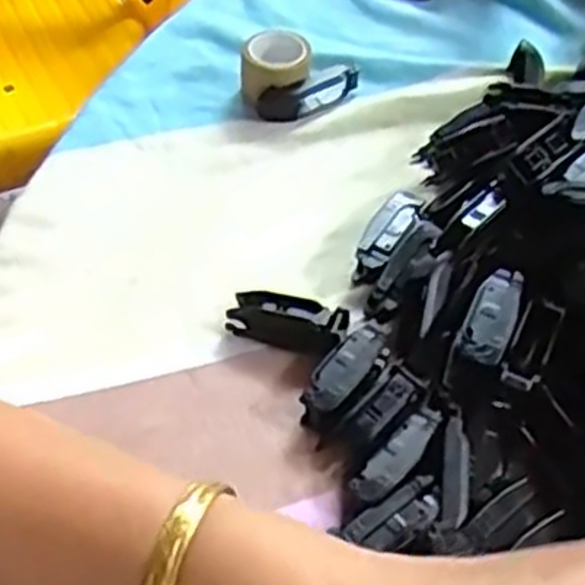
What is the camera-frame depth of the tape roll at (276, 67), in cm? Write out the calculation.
Edges: (254, 34), (254, 107)
True size across the view ~ 3.7 cm
Size in the image = 107 - 34 = 73 px
Focal length ~ 930 px
Depth = focal length * true size / size in the image = 930 * 3.7 / 73 = 47.1 cm
